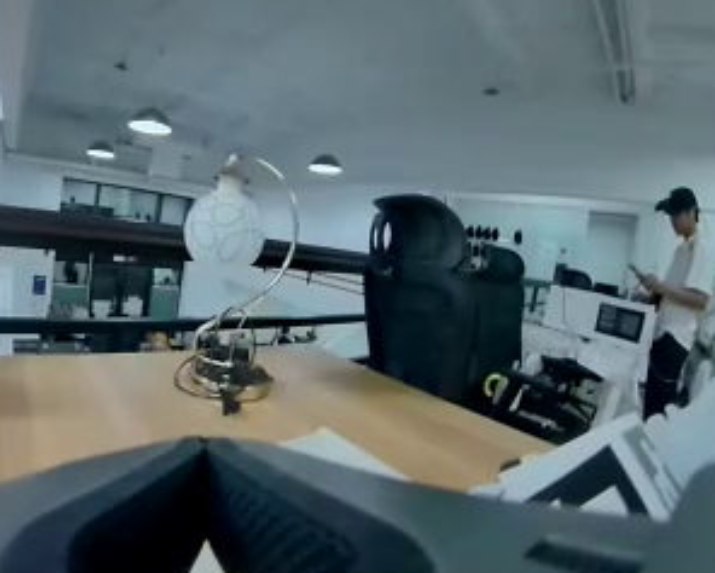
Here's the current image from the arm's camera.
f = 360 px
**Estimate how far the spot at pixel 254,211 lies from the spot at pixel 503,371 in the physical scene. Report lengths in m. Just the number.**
1.37

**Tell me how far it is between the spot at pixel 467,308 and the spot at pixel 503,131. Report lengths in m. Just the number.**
4.67

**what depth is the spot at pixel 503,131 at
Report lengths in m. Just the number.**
4.63

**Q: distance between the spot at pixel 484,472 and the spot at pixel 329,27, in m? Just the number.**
3.92

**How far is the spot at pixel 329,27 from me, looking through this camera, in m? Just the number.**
3.23

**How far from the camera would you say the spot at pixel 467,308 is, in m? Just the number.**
0.73

